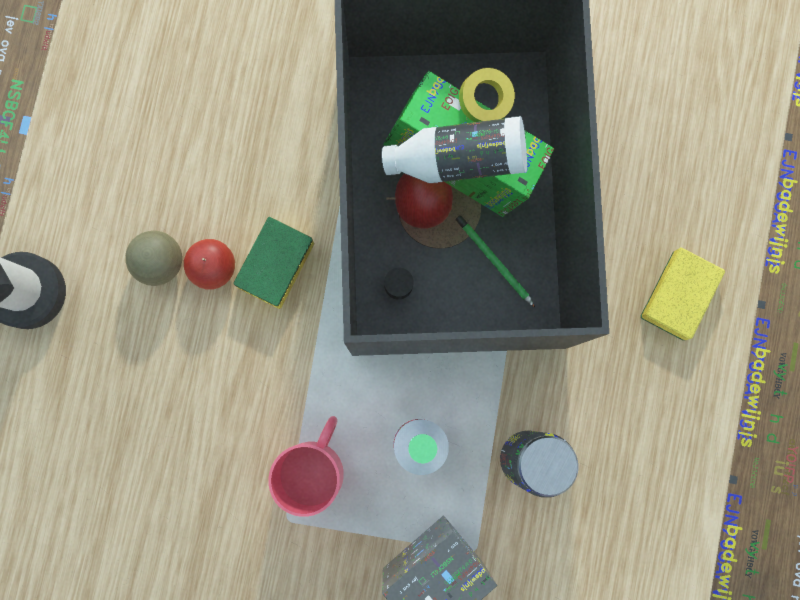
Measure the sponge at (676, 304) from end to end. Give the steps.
Actual size ≈ 9.8 cm
Edge pixels: (664, 330), (700, 258)
Size in the image = √((700 − 664)² + (330 − 258)²) = 80 px
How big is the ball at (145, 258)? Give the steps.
Actual size ≈ 6.3 cm
Edge pixels: (125, 258), (181, 258)
Size in the image = 181 − 125 = 56 px
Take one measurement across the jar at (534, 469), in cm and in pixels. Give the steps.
Actual size ≈ 6.5 cm
Edge pixels: (523, 489), (555, 435)
Size in the image = √((555 − 523)² + (489 − 435)²) = 63 px
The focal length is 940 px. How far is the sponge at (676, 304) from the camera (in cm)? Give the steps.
Distance = focal length × actual size / size in the image = 940 × 9.8 / 80 = 115.2 cm
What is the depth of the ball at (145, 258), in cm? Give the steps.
Distance = focal length × actual size / size in the image = 940 × 6.3 / 56 = 105.8 cm
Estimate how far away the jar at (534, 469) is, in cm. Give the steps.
Distance = focal length × actual size / size in the image = 940 × 6.5 / 63 = 97.0 cm
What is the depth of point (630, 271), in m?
1.15
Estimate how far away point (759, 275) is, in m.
1.15
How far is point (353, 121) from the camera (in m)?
1.16
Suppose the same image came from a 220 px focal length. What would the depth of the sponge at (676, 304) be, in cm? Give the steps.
Distance = focal length × actual size / size in the image = 220 × 9.8 / 80 = 26.9 cm
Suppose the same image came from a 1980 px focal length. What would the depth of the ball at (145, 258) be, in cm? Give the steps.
Distance = focal length × actual size / size in the image = 1980 × 6.3 / 56 = 222.8 cm
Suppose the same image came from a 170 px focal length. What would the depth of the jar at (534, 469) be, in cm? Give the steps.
Distance = focal length × actual size / size in the image = 170 × 6.5 / 63 = 17.5 cm
